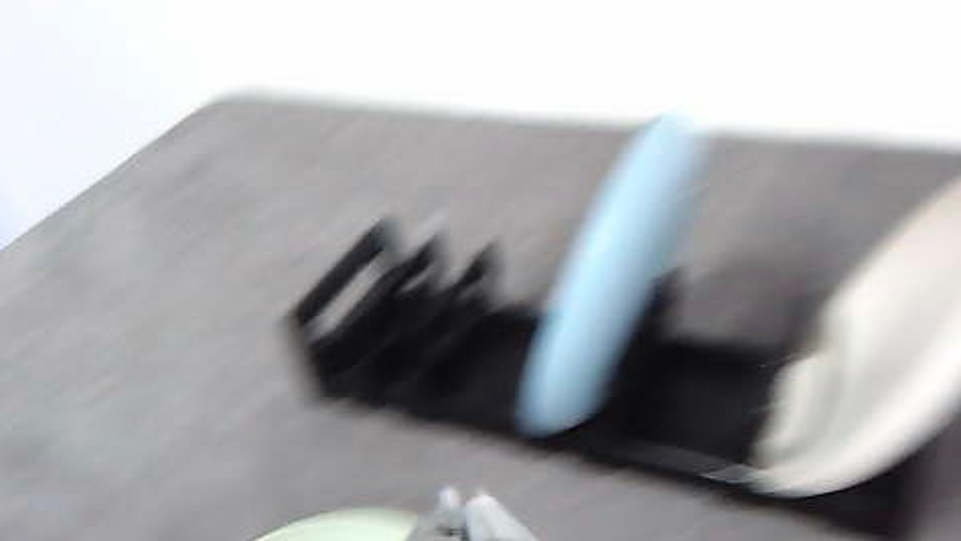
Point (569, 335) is 0.137 m above the work surface.
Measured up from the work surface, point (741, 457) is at 0.028 m.
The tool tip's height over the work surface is 0.332 m.
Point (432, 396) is 0.016 m above the work surface.
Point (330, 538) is 0.018 m above the work surface.
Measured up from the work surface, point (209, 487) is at 0.000 m.
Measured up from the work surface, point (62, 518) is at 0.000 m.
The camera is 0.438 m above the work surface.
